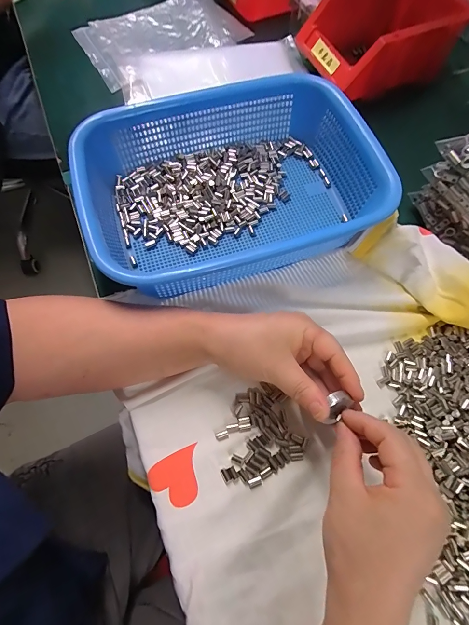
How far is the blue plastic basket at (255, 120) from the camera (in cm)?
33.2
